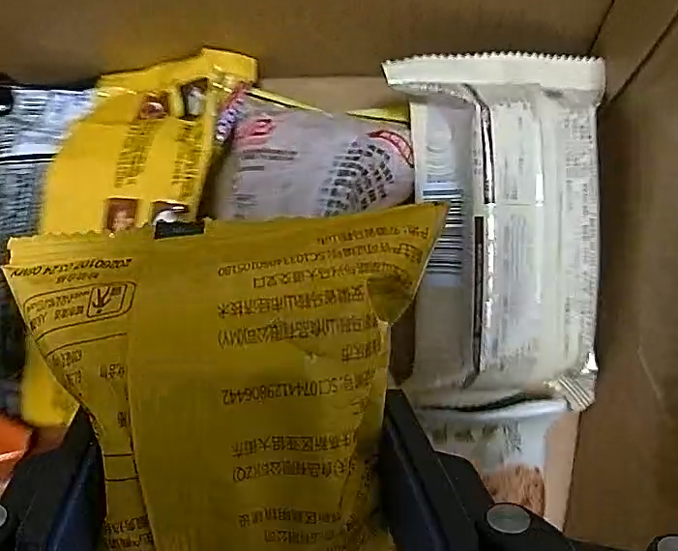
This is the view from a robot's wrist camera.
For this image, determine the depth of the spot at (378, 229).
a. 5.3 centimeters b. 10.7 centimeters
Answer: b. 10.7 centimeters
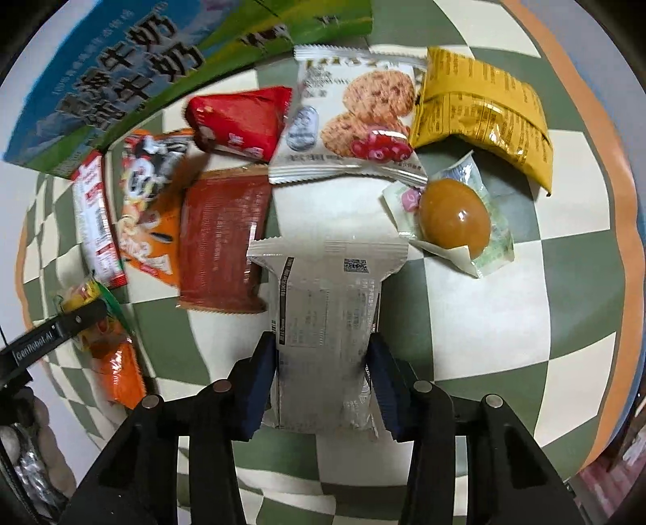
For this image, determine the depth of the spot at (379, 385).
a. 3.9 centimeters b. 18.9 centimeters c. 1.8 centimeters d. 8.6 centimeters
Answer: d. 8.6 centimeters
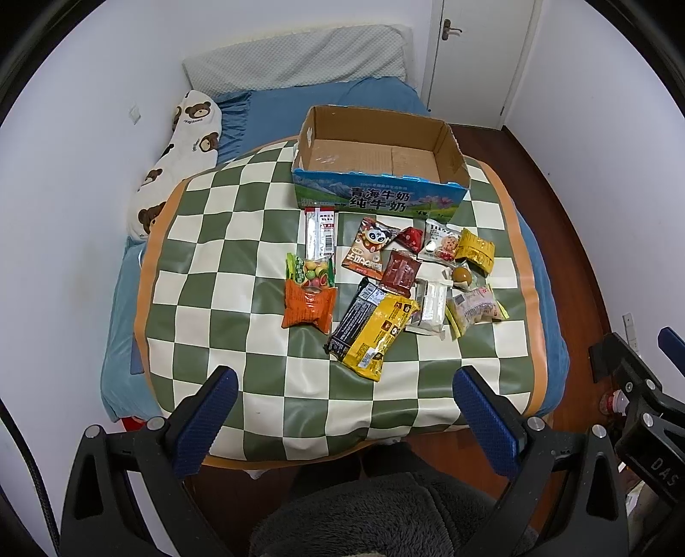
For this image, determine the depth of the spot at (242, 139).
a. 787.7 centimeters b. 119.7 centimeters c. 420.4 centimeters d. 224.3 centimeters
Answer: b. 119.7 centimeters
